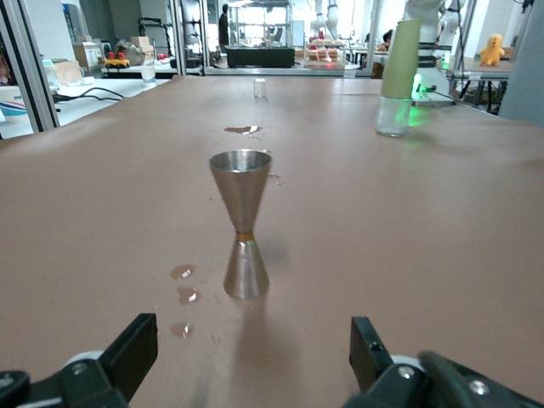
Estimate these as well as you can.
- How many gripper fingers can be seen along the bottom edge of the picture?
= Two gripper fingers are visible, one on each side.
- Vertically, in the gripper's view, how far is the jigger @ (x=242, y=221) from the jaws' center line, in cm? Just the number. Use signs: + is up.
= 4.3
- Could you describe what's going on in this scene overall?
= A gripper is facing a metal hourglass-shaped jigger standing on a brown tabletop, with small puddles of liquid around it. Farther back on the table are a small clear container and a tall green object in a clear base. The background looks like a robotics lab, with white robot arms, metal frames and cluttered workbenches.
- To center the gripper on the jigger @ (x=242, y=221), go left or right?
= left
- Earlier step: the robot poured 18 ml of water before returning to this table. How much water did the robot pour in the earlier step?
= It poured 18 ml of water.
